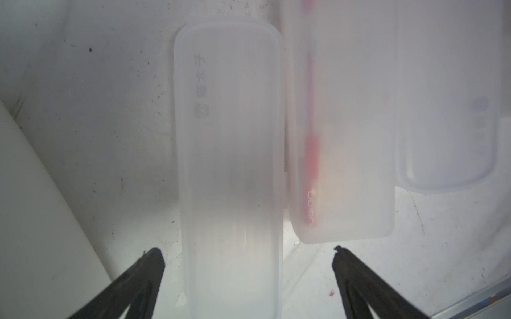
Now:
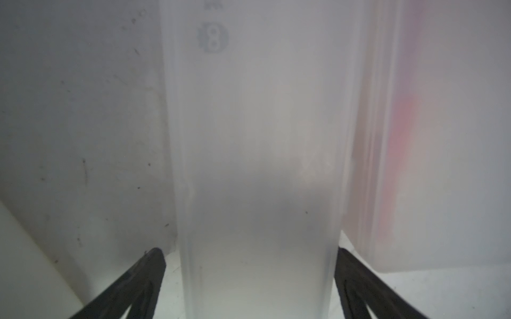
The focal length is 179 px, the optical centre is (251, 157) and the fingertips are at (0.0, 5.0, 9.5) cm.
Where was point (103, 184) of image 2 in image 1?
[132, 193]
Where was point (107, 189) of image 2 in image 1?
[135, 197]
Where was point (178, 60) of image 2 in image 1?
[183, 120]
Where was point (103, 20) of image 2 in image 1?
[141, 96]
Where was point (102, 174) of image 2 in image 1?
[133, 187]
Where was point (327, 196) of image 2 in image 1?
[272, 194]
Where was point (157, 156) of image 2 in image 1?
[168, 175]
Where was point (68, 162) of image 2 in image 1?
[111, 179]
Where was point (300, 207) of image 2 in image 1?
[257, 201]
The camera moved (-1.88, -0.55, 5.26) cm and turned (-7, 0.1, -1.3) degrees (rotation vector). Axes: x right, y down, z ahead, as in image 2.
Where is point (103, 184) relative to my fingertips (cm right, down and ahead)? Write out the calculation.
In image 1: (132, 193)
Lens distortion: small
Corrected for the turn = (132, 193) rotated by (7, -0.1, 1.3) degrees = (133, 168)
Shift in x = 133 - 103 = 30 px
Pixels from centre = 133 - 251 = -118 px
Depth = (focal length · move right - pixels from centre · move ahead) / shift = (179 · (-1.88) - (-118) · 5.26) / 30 = (-336.52 - (-620.68)) / 30 = 284.16 / 30 = 9.5 cm
Right of the camera = (x - centre x) · depth / focal length = (103 - 251) · 9.5 / 179 = -7.9 cm
Down from the camera = (y - centre y) · depth / focal length = (184 - 157) · 9.5 / 179 = 1.4 cm
Offset = (right, down, depth) - fingertips = (-7.9, 1.4, 9.5) - (0.0, 5.0, 9.5) = (-7.9, -3.6, 0.0) cm
Would the fingertips close on that exact spot? no
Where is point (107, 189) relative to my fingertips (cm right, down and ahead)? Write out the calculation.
In image 1: (135, 197)
Lens distortion: small
Corrected for the turn = (135, 197) rotated by (7, -0.1, 1.3) degrees = (136, 172)
Shift in x = 136 - 107 = 29 px
Pixels from centre = 136 - 251 = -115 px
Depth = (focal length · move right - pixels from centre · move ahead) / shift = (179 · (-1.88) - (-115) · 5.26) / 29 = (-336.52 - (-604.9)) / 29 = 268.38 / 29 = 9.3 cm
Right of the camera = (x - centre x) · depth / focal length = (107 - 251) · 9.3 / 179 = -7.5 cm
Down from the camera = (y - centre y) · depth / focal length = (189 - 157) · 9.3 / 179 = 1.7 cm
Offset = (right, down, depth) - fingertips = (-7.5, 1.7, 9.3) - (0.0, 5.0, 9.5) = (-7.5, -3.3, -0.2) cm
Would the fingertips close on that exact spot? no
